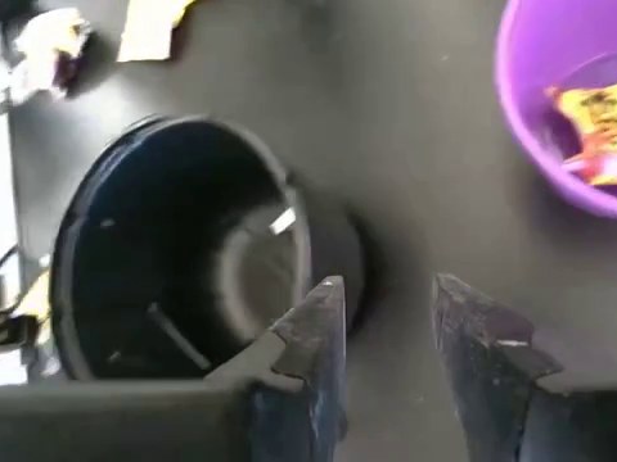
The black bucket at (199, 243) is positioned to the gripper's left.
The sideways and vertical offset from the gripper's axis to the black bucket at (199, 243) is 130 millimeters left and 76 millimeters down.
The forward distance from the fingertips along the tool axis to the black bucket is 220 millimeters.
